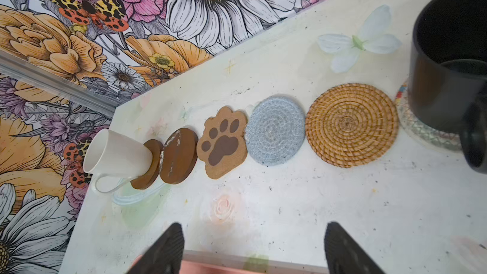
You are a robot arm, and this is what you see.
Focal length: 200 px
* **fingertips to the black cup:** 23.3 cm.
